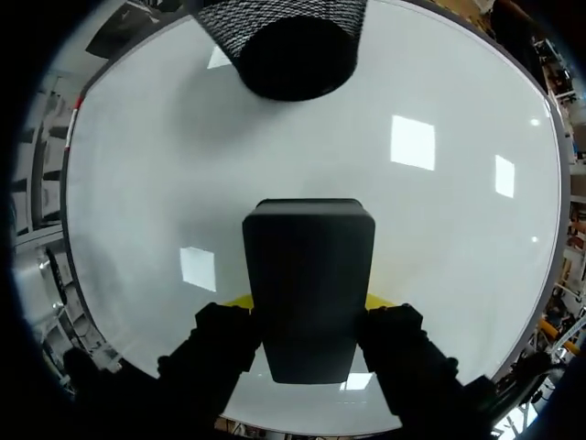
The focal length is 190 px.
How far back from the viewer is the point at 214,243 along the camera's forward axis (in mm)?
121

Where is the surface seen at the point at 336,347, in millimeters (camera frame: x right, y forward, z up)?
(17, 85, -67)

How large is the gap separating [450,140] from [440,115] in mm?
19

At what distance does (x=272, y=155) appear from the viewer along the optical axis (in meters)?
0.11

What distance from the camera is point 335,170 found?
4.22 inches

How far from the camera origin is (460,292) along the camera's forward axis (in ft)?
0.36

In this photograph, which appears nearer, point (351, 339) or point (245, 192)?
point (351, 339)

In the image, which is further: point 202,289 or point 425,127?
point 202,289

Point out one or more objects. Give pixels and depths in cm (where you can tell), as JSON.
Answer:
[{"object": "black mesh cup", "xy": [293, 46]}, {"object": "eraser", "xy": [309, 276], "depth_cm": 7.3}]

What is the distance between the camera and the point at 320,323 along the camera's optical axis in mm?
80

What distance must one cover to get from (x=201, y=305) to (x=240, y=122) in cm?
14.1

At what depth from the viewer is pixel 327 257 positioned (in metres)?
0.07

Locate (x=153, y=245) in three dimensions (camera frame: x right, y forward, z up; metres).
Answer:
(-0.131, 0.128, -0.021)

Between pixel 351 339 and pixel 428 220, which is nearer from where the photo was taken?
pixel 351 339

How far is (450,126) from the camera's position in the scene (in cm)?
9.4

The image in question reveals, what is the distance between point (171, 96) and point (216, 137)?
7.2cm

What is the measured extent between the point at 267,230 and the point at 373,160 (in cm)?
7.5

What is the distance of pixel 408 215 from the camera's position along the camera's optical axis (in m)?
0.11
